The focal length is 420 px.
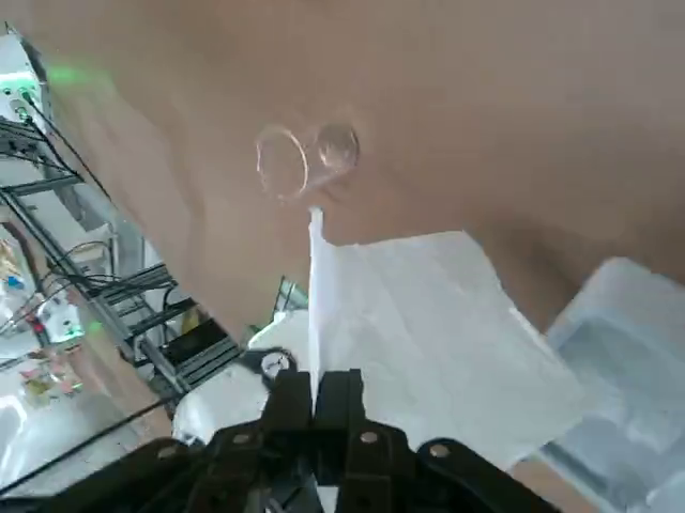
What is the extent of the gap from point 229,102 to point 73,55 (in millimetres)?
515

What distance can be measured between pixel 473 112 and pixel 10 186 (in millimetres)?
2071

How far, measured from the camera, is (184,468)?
0.318ft

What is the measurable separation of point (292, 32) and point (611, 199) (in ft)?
1.266

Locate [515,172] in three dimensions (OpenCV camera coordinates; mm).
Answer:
(158, -83, 385)

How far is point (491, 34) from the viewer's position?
35.5 centimetres

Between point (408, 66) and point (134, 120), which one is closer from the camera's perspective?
point (408, 66)

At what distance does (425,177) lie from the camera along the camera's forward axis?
1.464 feet

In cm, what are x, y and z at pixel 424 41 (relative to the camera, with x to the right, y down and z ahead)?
(7.5, -21.1, 39.3)

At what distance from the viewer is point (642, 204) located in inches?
13.03

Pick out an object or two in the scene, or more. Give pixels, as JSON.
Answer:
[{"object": "tissue", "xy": [428, 321]}]

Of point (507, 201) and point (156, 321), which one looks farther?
point (156, 321)

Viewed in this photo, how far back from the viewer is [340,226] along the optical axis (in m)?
0.549

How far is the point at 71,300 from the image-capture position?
1.564 metres

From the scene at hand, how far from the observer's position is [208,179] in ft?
2.314

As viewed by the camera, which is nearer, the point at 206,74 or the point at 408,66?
the point at 408,66

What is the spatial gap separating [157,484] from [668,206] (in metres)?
0.384

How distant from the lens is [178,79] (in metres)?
0.659
